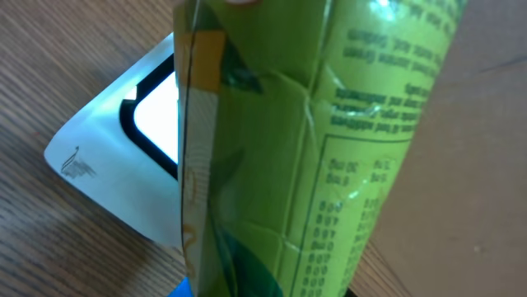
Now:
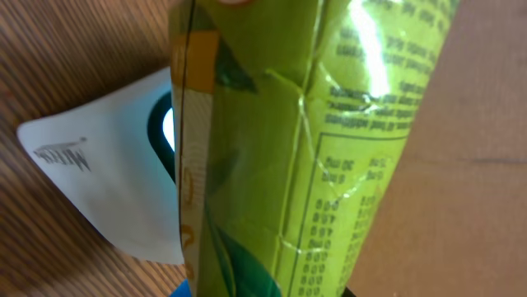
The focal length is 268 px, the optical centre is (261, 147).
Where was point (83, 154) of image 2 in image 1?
[84, 161]
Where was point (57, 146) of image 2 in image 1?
[69, 161]
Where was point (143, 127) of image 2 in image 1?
[118, 123]
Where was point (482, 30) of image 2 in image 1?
out of view
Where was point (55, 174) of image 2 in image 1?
[82, 186]
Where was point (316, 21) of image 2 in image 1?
moved
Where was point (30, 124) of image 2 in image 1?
[47, 147]
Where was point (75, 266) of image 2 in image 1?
[123, 261]
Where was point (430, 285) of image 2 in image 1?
[514, 227]
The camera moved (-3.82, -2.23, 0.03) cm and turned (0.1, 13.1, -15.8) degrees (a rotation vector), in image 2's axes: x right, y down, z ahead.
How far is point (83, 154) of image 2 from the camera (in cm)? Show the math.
In image 1: (84, 161)
Lens distortion: small
Without the rotation = (84, 161) rotated by (-0.1, -13.1, 15.8) degrees = (-17, 96)
Parallax in x = -17 - 83 = -100 px
Pixels from centre = -17 - 261 = -278 px
Depth = (focal length * move right - pixels from centre * move ahead) / parallax = (268 * (-3.82) - (-278) * 0.03) / (-100) = (-1023.76 - (-8.34)) / (-100) = -1015.42 / (-100) = 10.2 cm
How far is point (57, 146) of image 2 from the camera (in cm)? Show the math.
In image 1: (69, 161)
Lens distortion: small
Without the rotation = (69, 161) rotated by (-0.1, -13.1, 15.8) degrees = (-39, 90)
Parallax in x = -39 - 57 = -96 px
Pixels from centre = -39 - 261 = -300 px
Depth = (focal length * move right - pixels from centre * move ahead) / parallax = (268 * (-3.82) - (-300) * 0.03) / (-96) = (-1023.76 - (-9)) / (-96) = -1014.76 / (-96) = 10.6 cm
